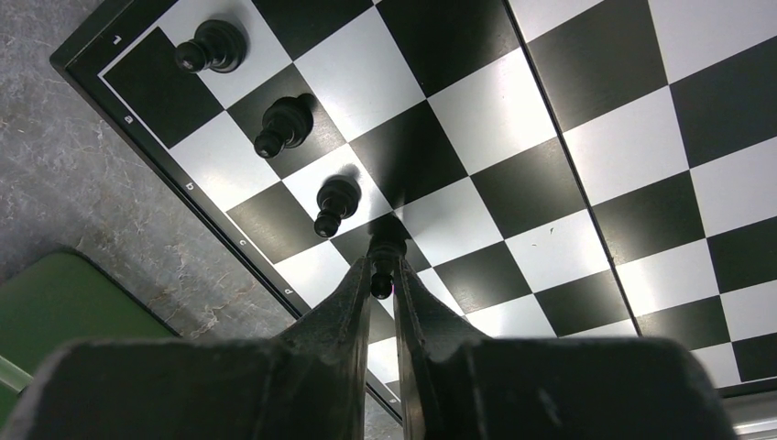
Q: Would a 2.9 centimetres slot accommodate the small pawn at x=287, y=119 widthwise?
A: yes
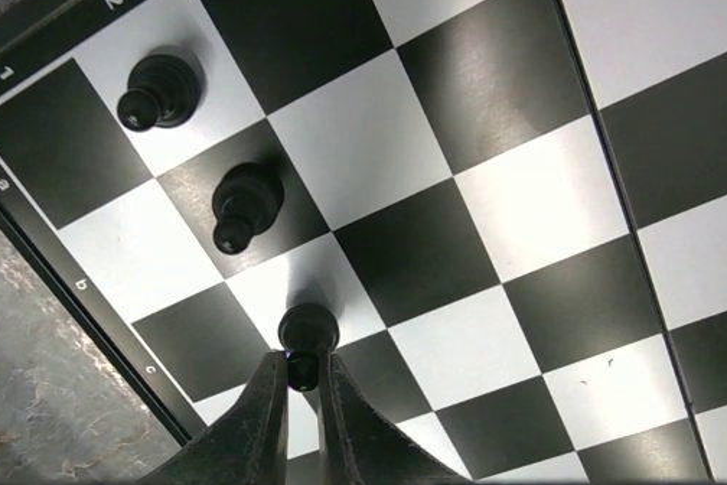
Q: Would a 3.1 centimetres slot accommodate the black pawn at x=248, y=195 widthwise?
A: yes
